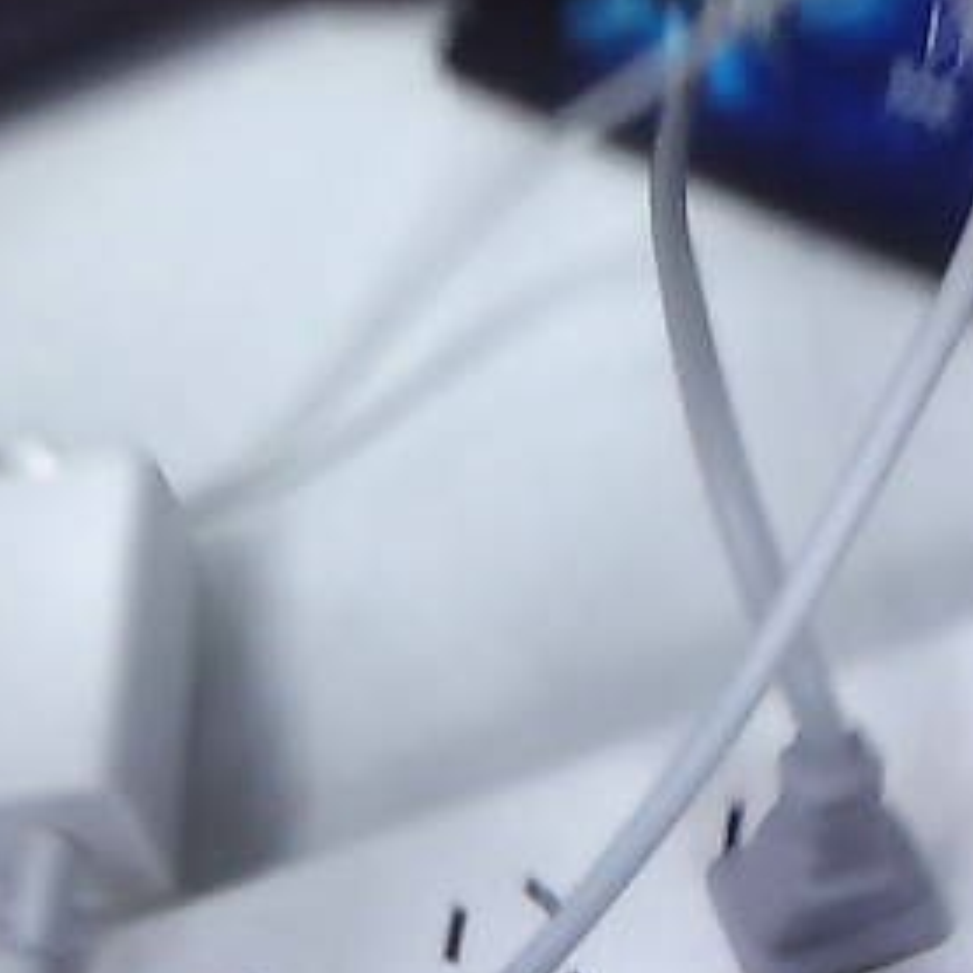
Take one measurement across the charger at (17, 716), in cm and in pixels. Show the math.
Physical size ≈ 6.8 cm
Opposite edges: (4, 914), (34, 491)
Size in pixels = sqrt((34 - 4)^2 + (914 - 491)^2) = 424 px
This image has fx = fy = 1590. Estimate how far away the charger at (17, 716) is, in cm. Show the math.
Depth = focal length * physical size / size in pixels = 1590 * 6.8 / 424 = 25.5 cm
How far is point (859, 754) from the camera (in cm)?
20.8
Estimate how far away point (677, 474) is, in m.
0.29
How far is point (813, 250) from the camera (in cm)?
30.6
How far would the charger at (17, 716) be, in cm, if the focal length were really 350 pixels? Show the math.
Depth = focal length * physical size / size in pixels = 350 * 6.8 / 424 = 5.6 cm
